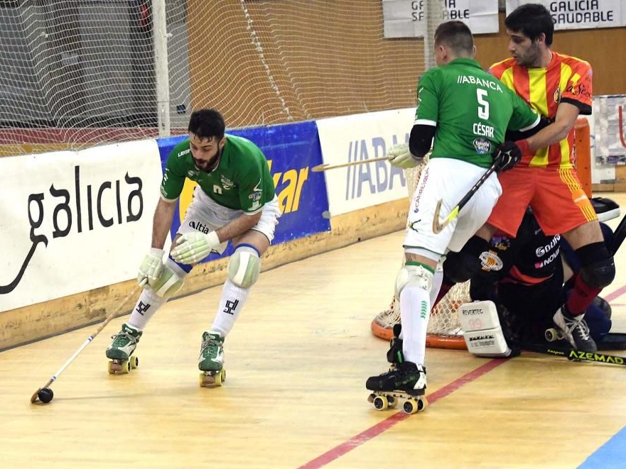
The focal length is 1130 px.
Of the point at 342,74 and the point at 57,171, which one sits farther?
the point at 342,74

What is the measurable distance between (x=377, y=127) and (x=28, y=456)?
7.58 meters

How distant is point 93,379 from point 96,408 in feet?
2.19

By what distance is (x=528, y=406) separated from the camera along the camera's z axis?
553 centimetres

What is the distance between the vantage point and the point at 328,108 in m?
15.6

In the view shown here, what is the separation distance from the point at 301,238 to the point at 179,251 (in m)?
4.54

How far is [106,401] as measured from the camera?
19.6ft

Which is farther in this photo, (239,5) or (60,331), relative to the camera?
(239,5)

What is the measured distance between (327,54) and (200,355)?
9887 millimetres

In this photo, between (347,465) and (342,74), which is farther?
(342,74)

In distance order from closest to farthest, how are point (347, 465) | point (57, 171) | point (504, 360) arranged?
point (347, 465)
point (504, 360)
point (57, 171)

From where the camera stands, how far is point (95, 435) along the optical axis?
5.32m

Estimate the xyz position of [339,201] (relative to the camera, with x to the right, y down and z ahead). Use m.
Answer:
(0.26, -0.33, 11.30)

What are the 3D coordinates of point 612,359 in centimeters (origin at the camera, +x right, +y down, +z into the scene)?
(166, 69, 627)

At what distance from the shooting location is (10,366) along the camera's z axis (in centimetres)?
696

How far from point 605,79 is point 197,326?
35.3 ft

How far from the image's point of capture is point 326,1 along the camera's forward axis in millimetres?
15443

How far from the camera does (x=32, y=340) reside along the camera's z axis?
7683 mm

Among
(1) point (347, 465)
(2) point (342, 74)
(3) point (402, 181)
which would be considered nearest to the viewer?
(1) point (347, 465)

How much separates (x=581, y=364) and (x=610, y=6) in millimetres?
11146

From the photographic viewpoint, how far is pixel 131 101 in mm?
12385

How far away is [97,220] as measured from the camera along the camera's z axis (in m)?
8.18

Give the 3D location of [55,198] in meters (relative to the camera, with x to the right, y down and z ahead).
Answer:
(-1.78, -0.25, 7.80)
